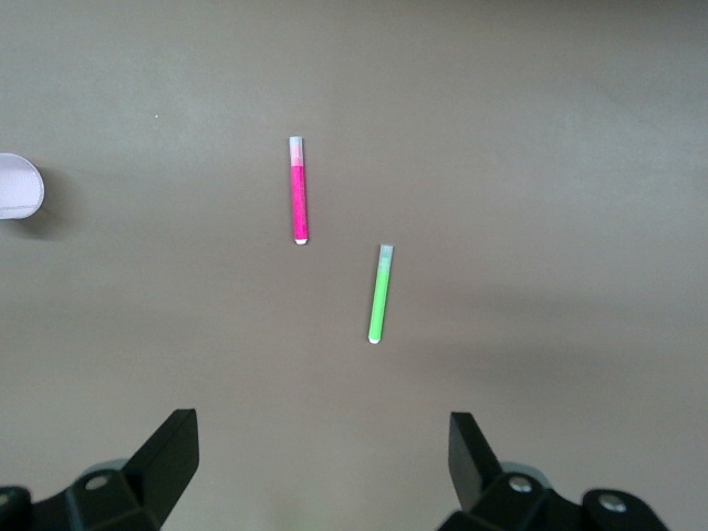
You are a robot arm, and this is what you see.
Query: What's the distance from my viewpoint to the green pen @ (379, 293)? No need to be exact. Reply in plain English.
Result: I'd say 56 cm.
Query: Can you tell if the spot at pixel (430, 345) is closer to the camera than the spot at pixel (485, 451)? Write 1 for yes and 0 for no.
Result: 0
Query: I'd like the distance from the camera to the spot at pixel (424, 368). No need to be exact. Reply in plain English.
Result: I'd say 59 cm.
